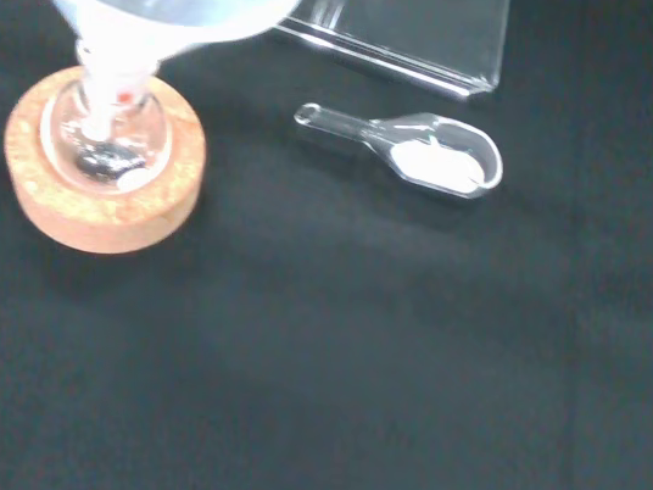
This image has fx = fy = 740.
Q1. What's the 3D distance the spot at column 150, row 96 to the spot at column 407, row 446, in cm?
A1. My estimate is 18.2 cm.

Q2. How far off is the spot at column 433, row 230 from the spot at column 120, row 308, in cm?
A2. 15.3 cm or so.

Q3. Quick sanity check: the spot at column 150, row 96 more than 60 cm out from the camera?
A3. nope

Q4. What's the 3D distance the spot at column 263, row 257 to the spot at column 536, row 316, in cm?
A4. Around 13.7 cm, point to point.

